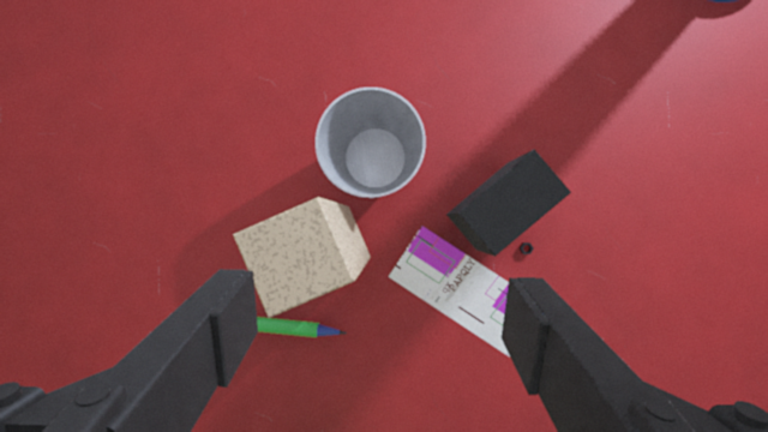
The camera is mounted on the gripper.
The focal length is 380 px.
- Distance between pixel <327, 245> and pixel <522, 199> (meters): 0.141
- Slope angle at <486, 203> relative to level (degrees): 0
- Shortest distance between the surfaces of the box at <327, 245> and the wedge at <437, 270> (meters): 0.022
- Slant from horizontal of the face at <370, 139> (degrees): 0
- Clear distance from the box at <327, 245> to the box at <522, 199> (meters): 0.073
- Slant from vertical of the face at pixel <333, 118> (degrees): 7
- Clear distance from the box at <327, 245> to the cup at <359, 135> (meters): 0.010
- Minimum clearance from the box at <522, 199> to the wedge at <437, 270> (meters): 0.008
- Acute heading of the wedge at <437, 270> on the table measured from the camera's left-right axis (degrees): 33
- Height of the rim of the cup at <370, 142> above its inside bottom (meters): 0.064
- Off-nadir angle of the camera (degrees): 2
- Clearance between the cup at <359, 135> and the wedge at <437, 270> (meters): 0.041
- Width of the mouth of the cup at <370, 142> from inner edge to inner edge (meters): 0.070
